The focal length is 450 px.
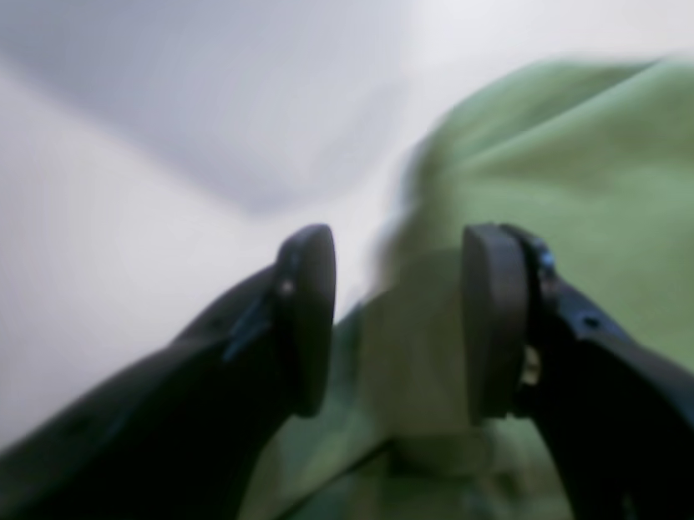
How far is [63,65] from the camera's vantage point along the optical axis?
161mm

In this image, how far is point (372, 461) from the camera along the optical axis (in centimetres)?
12.6

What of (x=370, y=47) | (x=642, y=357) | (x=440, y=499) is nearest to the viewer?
(x=642, y=357)

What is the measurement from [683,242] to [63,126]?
0.209 meters

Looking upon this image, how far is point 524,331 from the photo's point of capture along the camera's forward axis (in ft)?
0.282

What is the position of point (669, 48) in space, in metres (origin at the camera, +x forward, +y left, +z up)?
(0.174, -0.134, 0.088)

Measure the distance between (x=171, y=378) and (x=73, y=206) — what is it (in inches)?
4.02

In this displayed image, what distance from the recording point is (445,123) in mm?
161

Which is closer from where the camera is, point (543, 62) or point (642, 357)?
point (642, 357)

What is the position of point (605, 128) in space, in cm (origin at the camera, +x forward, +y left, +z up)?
(15.4, -9.4, 4.8)

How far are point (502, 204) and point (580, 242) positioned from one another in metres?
0.030

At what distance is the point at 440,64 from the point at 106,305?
0.137 m

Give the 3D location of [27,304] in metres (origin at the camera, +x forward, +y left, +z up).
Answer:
(0.142, 0.090, -0.013)

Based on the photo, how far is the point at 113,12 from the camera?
0.166m

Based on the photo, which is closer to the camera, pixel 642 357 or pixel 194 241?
pixel 642 357

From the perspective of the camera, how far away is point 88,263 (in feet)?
0.476

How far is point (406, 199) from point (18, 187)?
0.385ft

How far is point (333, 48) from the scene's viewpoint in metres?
0.167

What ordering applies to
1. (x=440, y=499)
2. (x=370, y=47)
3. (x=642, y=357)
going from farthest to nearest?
(x=370, y=47) > (x=440, y=499) > (x=642, y=357)

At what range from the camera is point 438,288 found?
138 millimetres

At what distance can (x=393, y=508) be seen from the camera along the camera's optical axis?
123mm

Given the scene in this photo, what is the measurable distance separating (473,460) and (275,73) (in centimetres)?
14.1
